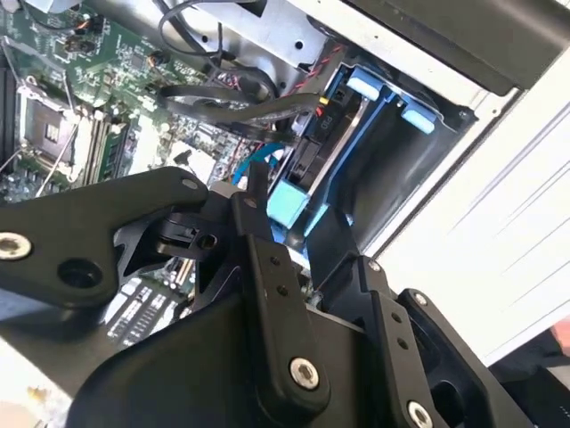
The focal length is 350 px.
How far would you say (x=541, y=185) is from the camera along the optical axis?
1.059ft

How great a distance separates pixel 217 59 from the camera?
313 mm

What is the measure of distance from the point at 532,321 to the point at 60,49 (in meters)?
0.581

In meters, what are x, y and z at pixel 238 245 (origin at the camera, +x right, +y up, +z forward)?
(-0.013, -0.009, 0.100)

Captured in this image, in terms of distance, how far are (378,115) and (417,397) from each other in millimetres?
278

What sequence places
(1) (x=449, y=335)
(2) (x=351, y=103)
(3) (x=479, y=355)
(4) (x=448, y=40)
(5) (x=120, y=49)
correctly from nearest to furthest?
(1) (x=449, y=335), (4) (x=448, y=40), (2) (x=351, y=103), (5) (x=120, y=49), (3) (x=479, y=355)

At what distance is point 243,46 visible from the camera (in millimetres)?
312

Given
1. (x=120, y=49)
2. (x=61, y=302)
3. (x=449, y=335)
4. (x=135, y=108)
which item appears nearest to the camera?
(x=61, y=302)

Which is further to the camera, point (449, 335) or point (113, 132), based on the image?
point (113, 132)

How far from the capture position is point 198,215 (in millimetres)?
108

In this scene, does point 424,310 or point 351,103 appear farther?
point 351,103

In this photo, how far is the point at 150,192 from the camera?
97mm

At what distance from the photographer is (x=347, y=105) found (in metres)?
0.183

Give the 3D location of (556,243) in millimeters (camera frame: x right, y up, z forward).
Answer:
(271, -31, 347)

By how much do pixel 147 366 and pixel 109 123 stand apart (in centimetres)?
34.8

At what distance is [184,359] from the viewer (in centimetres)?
6.6

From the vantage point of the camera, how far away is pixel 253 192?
0.129 m

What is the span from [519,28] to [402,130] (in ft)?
0.463

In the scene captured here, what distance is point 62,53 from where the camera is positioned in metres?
0.342

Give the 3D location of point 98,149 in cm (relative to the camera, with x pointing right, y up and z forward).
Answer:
(-19.9, 6.8, 37.7)

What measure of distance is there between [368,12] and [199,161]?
9.99 inches

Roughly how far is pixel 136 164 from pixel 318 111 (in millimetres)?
270

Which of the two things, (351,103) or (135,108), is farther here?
(135,108)
